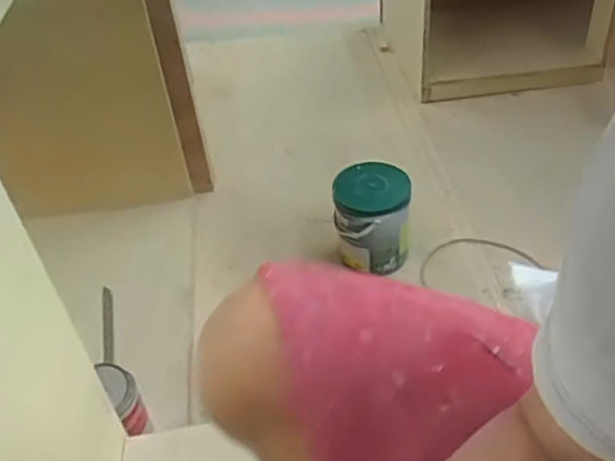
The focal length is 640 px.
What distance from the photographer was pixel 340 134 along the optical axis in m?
1.960

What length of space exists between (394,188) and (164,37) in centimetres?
57.8

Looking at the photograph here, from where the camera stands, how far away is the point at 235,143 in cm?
198.0

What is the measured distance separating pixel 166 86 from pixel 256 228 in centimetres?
47.9

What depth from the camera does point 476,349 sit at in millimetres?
387

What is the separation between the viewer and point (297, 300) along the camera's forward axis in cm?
36.3

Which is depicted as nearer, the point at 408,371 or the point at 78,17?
the point at 408,371

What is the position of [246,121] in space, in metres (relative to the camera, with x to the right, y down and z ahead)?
(-0.179, -0.327, 1.947)

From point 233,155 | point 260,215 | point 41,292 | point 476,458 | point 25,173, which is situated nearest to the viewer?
point 476,458

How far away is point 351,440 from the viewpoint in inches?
13.80

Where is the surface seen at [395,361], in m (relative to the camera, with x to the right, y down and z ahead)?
(0.050, 0.075, 0.366)

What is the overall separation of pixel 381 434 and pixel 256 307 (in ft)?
0.321

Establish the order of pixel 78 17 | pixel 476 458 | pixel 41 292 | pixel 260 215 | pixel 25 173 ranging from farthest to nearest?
pixel 260 215 → pixel 25 173 → pixel 78 17 → pixel 41 292 → pixel 476 458

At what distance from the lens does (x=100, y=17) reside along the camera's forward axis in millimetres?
1343

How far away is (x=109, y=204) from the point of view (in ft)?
5.486

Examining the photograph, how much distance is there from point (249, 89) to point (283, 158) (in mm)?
246

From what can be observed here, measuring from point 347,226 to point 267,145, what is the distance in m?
0.672

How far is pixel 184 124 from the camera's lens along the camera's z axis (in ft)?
5.115

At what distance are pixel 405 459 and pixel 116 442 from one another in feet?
1.579

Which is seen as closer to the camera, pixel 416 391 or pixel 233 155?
pixel 416 391

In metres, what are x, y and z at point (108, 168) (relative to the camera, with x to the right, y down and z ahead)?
(-0.480, -0.150, 1.612)

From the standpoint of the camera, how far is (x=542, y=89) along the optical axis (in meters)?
1.944

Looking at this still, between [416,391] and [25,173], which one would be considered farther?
[25,173]
